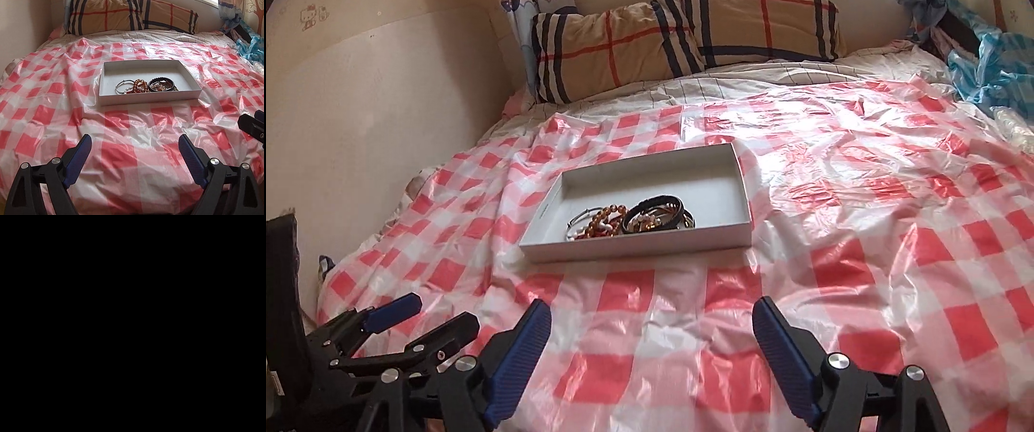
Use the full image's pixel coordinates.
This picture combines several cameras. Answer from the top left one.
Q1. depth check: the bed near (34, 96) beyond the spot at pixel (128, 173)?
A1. Yep.

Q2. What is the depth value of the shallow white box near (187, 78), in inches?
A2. ~15.6 inches.

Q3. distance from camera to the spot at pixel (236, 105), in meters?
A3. ~0.292 meters.

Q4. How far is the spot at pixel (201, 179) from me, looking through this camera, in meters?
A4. ~0.062 meters.

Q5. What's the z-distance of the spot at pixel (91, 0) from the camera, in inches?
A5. ~26.8 inches.

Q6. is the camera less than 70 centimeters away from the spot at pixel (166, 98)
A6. Yep.

